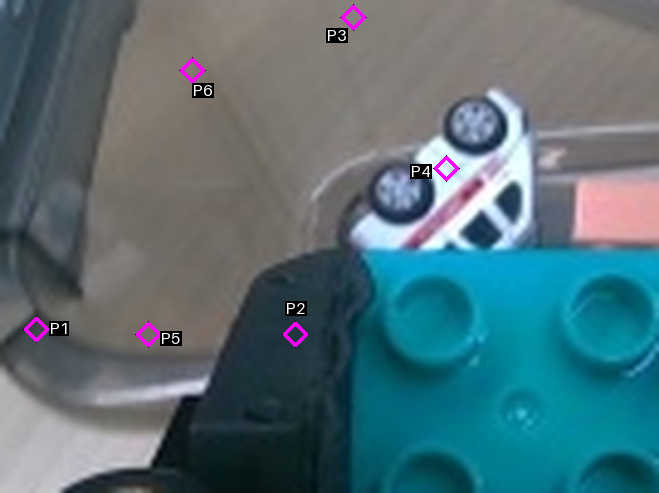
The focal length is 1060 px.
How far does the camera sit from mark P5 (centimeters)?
about 23.2 cm
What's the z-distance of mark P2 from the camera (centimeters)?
about 8.8 cm
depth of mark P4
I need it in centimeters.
about 28.3 cm
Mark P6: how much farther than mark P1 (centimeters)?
about 9.5 cm
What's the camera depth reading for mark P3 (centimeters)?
about 30.6 cm
